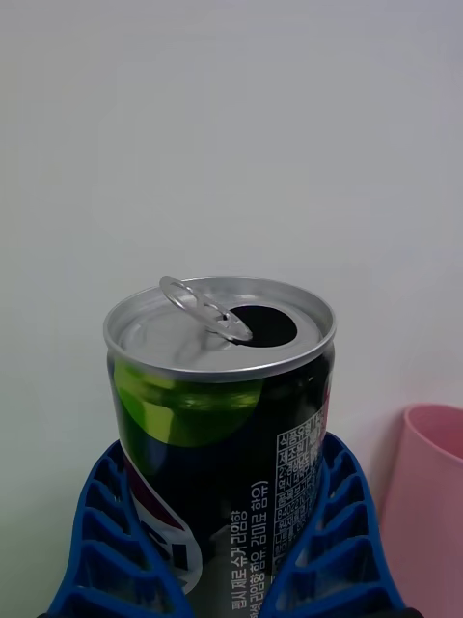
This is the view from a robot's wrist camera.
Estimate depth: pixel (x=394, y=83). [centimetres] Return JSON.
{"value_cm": 37.2}
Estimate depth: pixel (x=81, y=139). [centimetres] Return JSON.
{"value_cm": 27.0}
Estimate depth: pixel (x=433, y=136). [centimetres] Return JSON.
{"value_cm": 41.1}
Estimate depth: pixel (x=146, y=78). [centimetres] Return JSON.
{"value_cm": 27.9}
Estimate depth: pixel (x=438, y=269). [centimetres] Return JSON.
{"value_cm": 46.9}
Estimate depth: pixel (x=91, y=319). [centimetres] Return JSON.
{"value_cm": 30.3}
